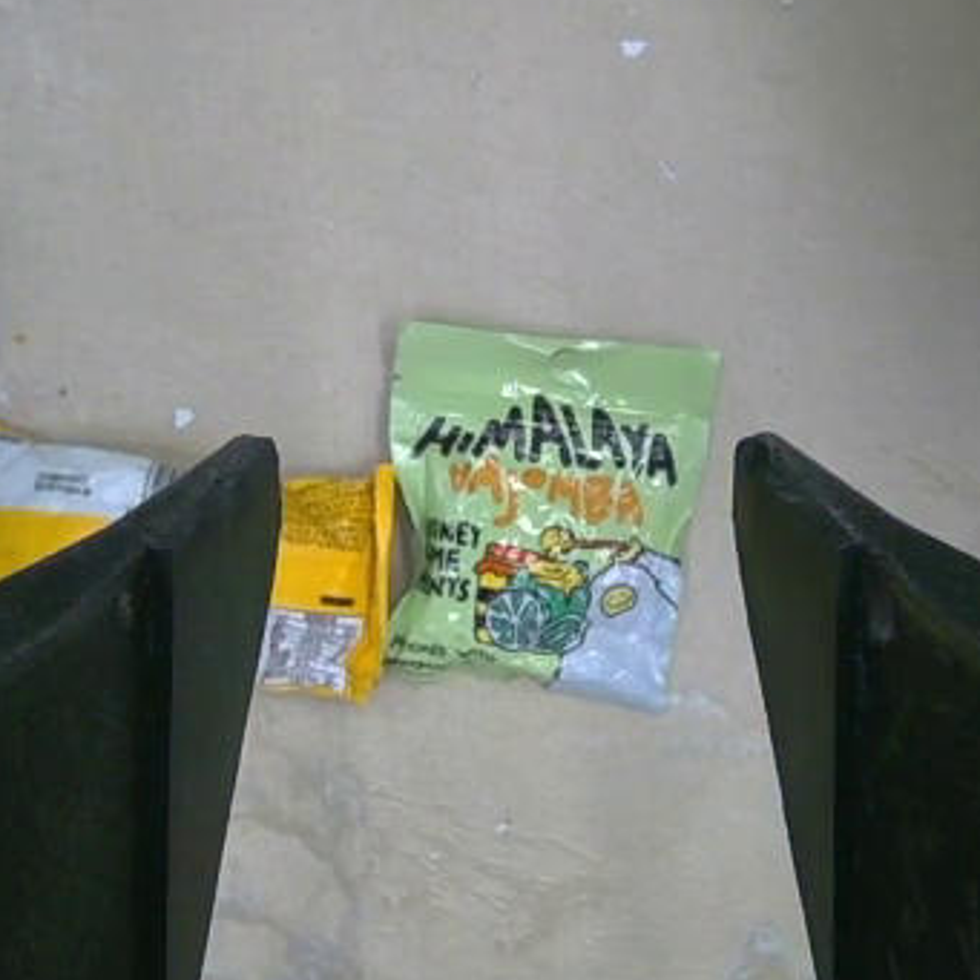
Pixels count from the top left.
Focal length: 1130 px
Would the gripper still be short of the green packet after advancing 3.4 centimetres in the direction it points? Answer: Yes
